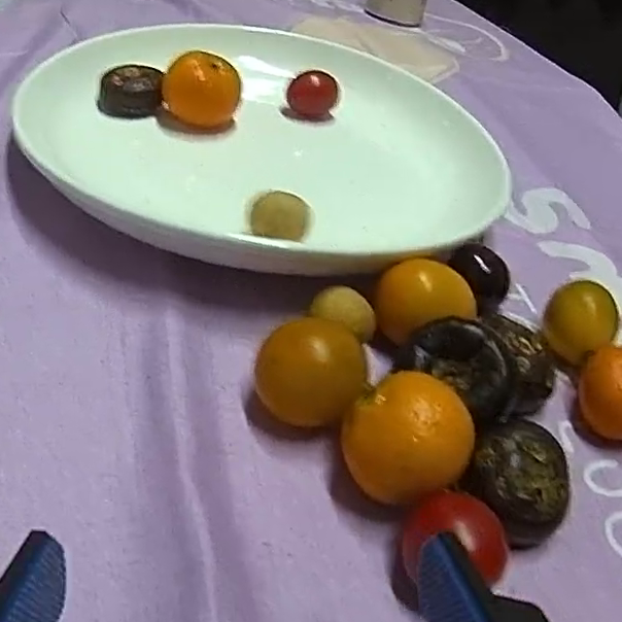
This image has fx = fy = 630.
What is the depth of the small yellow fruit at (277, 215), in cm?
25.6
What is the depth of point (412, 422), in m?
0.17
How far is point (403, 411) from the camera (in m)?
0.17
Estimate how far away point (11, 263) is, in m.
0.24
